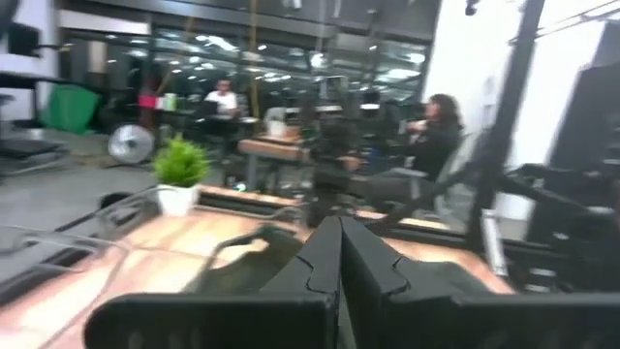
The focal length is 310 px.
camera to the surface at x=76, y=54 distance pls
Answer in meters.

4.09 m

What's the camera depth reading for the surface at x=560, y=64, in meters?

2.97 m

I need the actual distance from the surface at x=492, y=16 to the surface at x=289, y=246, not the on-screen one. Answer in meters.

4.78 m

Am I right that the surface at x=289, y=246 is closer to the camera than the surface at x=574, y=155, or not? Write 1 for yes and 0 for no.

1

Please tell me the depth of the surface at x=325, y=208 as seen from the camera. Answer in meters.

0.75 m

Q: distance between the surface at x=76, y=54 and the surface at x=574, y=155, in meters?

5.70 m

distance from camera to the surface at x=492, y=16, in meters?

3.94 m

